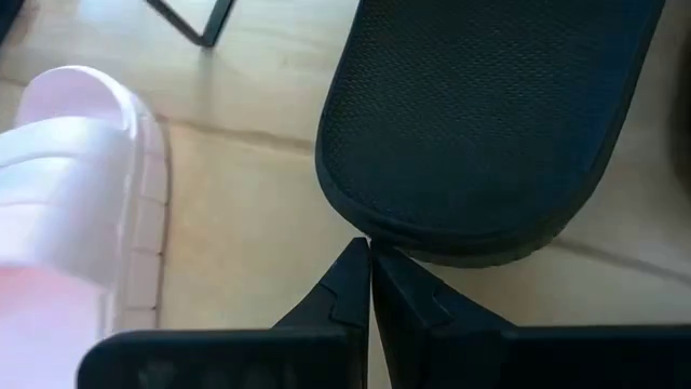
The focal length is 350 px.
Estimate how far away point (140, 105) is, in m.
0.182
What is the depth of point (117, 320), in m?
0.146
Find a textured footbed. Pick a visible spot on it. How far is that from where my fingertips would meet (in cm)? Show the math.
Where the fingertips would meet: at (377, 253), depth ≈ 10.9 cm
Textured footbed: at (473, 115), depth ≈ 9.7 cm
Forward = object depth - fingertip depth = 9.7 - 10.9 = -1.2 cm
Right of the fingertips ≈ 2.5 cm
Down from the fingertips ≈ -4.0 cm
Distance = √(forward² + right² + down²) = √((-1.2)² + 2.5² + (-4.0)²) = 4.9 cm
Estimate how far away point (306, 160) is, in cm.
15.3
